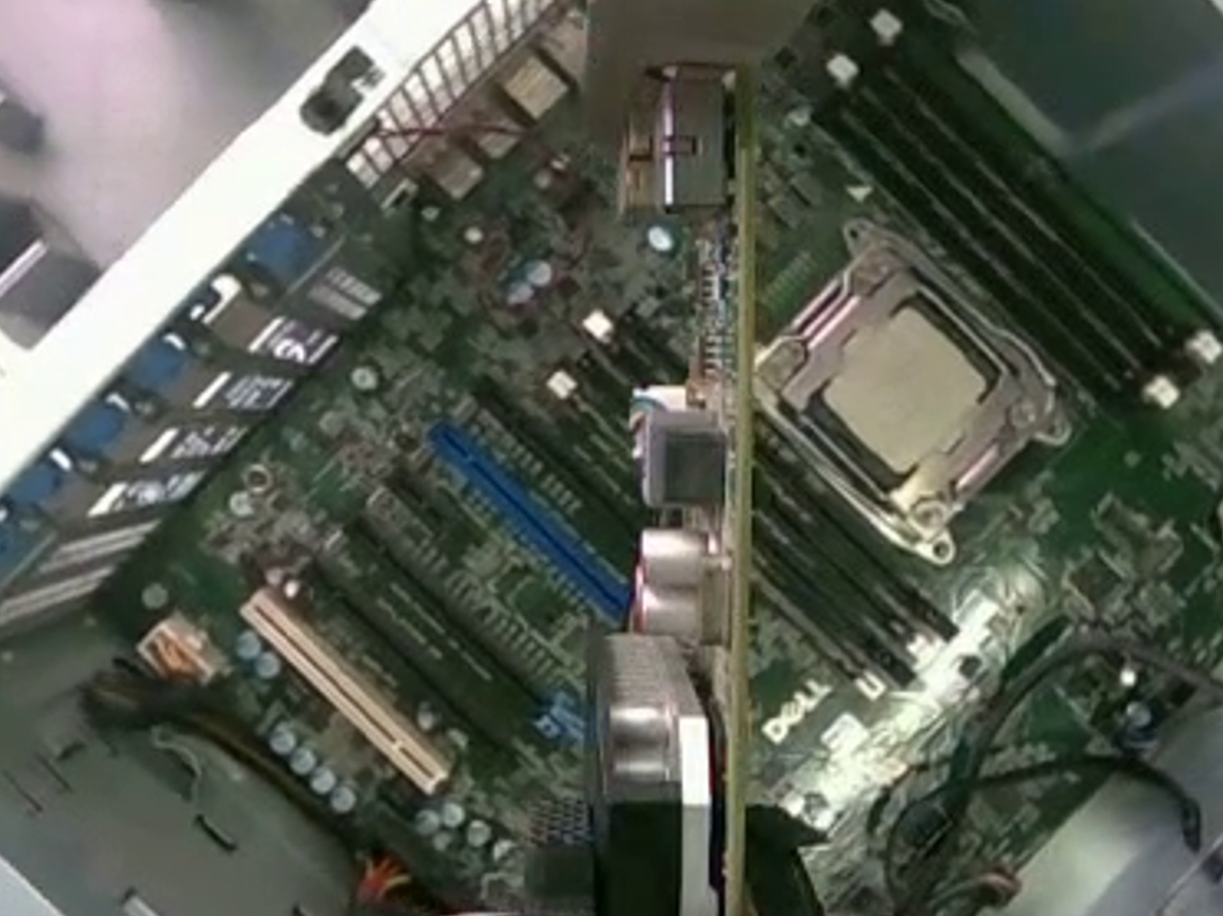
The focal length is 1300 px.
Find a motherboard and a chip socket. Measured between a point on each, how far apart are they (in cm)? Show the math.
Motherboard: pixel (1016, 456), depth ≈ 43.3 cm
Chip socket: pixel (901, 383), depth ≈ 42.5 cm
Offset in the image plane ≈ 4.7 cm
Depth offset = 43.3 - 42.5 = 0.8 cm
Total distance = √(offset in the image plane² + depth offset²) = √(4.7² + 0.8²) = 4.8 cm
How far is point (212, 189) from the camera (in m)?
0.280
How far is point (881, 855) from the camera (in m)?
0.431
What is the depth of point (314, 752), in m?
0.427
